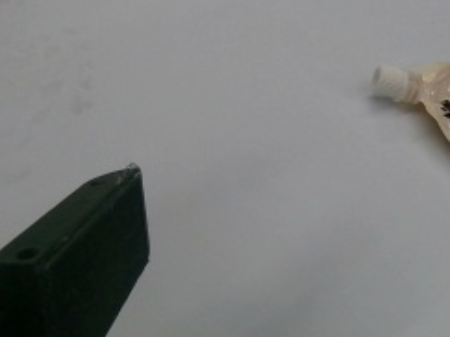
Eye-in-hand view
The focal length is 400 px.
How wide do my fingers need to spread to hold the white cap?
0.7 inches.
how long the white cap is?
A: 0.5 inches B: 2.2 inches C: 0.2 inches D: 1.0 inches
D
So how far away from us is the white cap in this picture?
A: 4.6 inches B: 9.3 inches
B
